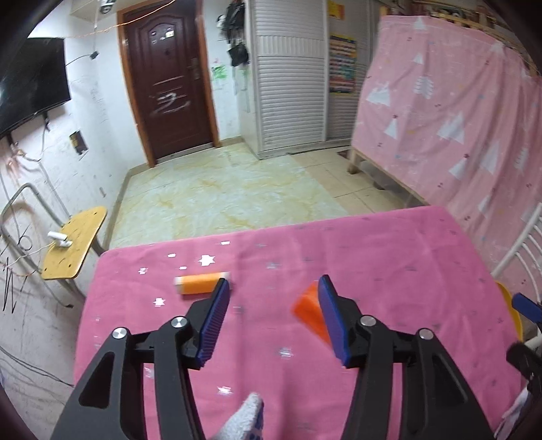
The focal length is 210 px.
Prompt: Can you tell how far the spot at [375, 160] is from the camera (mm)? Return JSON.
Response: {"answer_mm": 1401}

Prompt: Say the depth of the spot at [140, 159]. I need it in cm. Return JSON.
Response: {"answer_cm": 198.7}

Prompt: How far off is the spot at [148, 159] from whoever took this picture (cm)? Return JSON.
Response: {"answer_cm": 201.5}

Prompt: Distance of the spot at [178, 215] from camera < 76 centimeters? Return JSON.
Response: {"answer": false}

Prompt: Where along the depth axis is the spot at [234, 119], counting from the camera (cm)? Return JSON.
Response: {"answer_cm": 215.0}

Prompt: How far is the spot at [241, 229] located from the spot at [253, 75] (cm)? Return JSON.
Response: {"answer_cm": 128.7}

